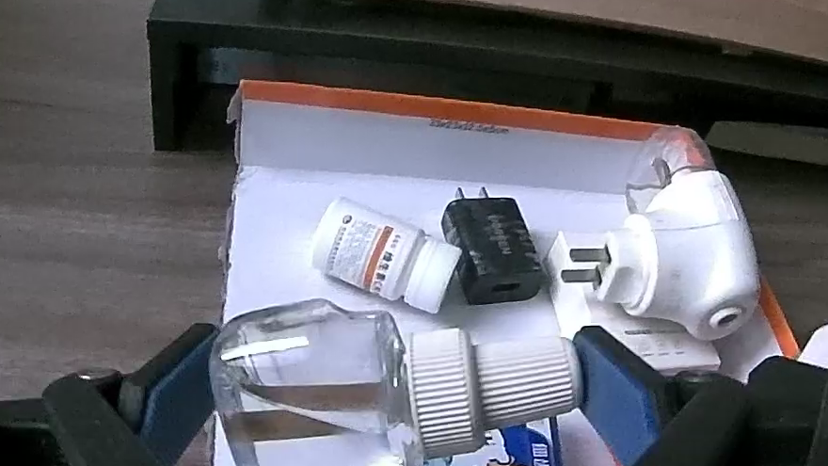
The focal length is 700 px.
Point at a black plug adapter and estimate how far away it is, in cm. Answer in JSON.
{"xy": [493, 251], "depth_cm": 29.5}
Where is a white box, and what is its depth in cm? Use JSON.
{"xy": [479, 148], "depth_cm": 34.4}
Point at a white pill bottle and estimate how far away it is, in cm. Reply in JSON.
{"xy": [380, 256], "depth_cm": 27.4}
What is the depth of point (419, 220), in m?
0.33
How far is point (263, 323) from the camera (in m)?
0.13
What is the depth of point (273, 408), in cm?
12.1
